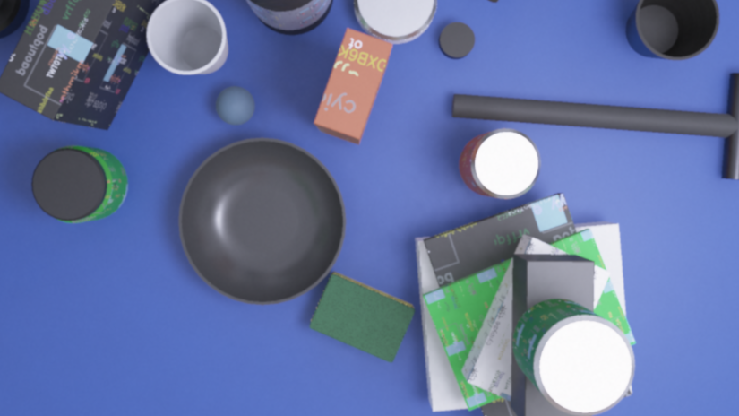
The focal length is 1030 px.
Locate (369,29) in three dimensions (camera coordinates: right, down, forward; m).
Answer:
(0.000, -0.181, 1.047)

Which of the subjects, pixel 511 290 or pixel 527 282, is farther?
pixel 511 290

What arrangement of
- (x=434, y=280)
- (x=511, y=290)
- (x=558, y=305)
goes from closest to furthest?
(x=558, y=305)
(x=511, y=290)
(x=434, y=280)

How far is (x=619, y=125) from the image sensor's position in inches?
41.90

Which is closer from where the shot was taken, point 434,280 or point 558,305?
point 558,305

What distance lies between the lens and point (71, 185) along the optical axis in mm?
987

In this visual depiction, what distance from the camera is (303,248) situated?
3.543 feet

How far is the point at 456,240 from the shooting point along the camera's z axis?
100.5 centimetres

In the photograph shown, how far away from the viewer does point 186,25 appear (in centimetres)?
105.5

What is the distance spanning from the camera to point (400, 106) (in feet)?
3.552

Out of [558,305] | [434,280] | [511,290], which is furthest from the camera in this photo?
[434,280]

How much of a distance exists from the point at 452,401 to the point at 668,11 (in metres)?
0.463

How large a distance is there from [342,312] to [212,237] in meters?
0.157

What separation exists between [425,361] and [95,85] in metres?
0.435

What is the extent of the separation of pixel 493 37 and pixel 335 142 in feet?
0.651

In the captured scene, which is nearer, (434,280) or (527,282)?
(527,282)

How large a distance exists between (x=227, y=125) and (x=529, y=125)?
31.8 cm

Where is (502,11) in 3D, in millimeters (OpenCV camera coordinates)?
(140, -206, 1081)

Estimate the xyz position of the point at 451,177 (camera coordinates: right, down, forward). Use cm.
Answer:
(8.7, -3.2, 108.6)

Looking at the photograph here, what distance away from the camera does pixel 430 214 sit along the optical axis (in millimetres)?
1087

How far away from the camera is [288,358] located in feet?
3.574

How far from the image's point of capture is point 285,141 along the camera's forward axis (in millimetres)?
1082

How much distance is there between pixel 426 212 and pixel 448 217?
0.023m
